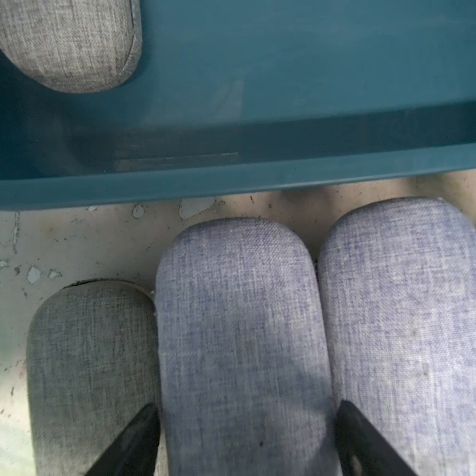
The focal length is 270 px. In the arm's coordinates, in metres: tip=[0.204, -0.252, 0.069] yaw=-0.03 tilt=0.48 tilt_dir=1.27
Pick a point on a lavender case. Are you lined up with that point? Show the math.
Lavender case: pixel (242, 330)
Going straight down, the gripper lands at: (248, 402)
Error right in the image: about -0.002 m
Error up in the image: about 0.026 m
Image right, in the arm's axes = (cos(yaw), sin(yaw)) = (cos(-0.03), sin(-0.03)) = (1.000, -0.030)
Image up, in the arm's axes = (-sin(yaw), cos(yaw)) = (0.030, 1.000)
Move = error right * image right + error up * image up = -0.002 * (1.000, -0.030) + 0.026 * (0.030, 1.000) = (-0.001, 0.026) m
New position = tip + move = (0.204, -0.252) + (-0.001, 0.026) = (0.203, -0.226) m
Distance to move = sqrt((-0.001)^2 + 0.026^2) = 0.026 m
Lined up (within 0.02 m)? 0.026 >= 0.02, so no
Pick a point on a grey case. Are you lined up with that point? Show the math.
Grey case: pixel (93, 350)
Going straight down, the gripper lands at: (248, 402)
Error right in the image: about -0.062 m
Error up in the image: about 0.011 m
Image right, in the arm's axes = (cos(yaw), sin(yaw)) = (cos(-0.03), sin(-0.03)) = (1.000, -0.030)
Image up, in the arm's axes = (-sin(yaw), cos(yaw)) = (0.030, 1.000)
Move = error right * image right + error up * image up = -0.062 * (1.000, -0.030) + 0.011 * (0.030, 1.000) = (-0.062, 0.013) m
New position = tip + move = (0.204, -0.252) + (-0.062, 0.013) = (0.142, -0.239) m
Distance to move = sqrt((-0.062)^2 + 0.013^2) = 0.063 m
Lined up (within 0.02 m)? 0.063 >= 0.02, so no
